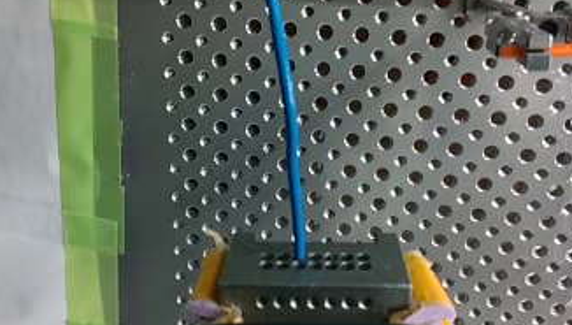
depth of the surface at (495, 322) - 340 millimetres
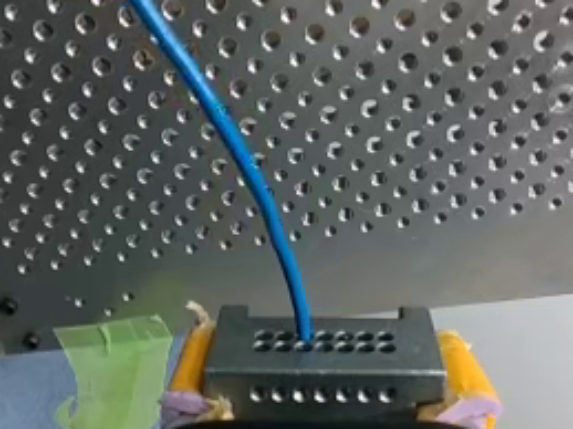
depth of the surface at (521, 147) - 332 millimetres
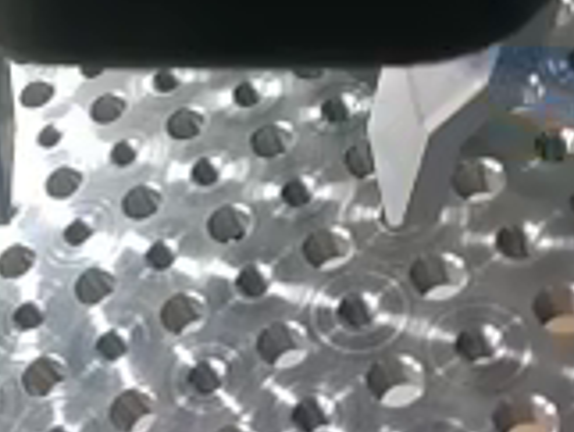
depth of the surface at (572, 12) - 212 millimetres
